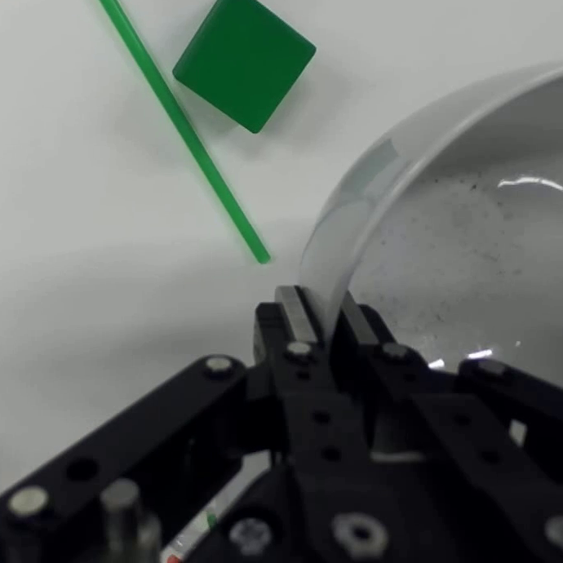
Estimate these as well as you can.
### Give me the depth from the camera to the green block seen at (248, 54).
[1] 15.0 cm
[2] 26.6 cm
2

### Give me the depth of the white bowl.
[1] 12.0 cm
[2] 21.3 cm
2

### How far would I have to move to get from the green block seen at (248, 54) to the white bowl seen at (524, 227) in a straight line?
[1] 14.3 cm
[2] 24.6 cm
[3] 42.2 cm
1

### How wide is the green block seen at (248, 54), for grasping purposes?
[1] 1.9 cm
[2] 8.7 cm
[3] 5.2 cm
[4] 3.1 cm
3

